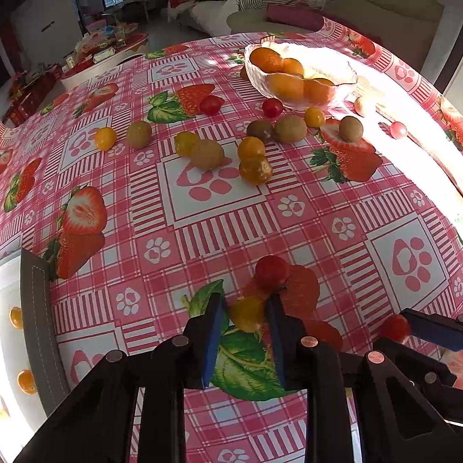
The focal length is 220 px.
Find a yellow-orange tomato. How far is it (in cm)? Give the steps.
Position in the image: (252, 147)
Endpoints: (237, 149), (264, 145)
Apparent size = √((264 − 237)² + (149 − 145)²) = 27 px
Real size ≈ 2.0 cm
Depth = focal length × real size / apparent size = 220 × 2.0 / 27 = 16.3 cm
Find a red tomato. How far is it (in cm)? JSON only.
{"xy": [396, 328], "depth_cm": 10.4}
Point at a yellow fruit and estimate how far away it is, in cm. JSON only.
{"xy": [105, 137], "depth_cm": 16.2}
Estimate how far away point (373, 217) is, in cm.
14.9
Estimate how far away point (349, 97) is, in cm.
21.4
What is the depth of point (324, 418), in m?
0.042
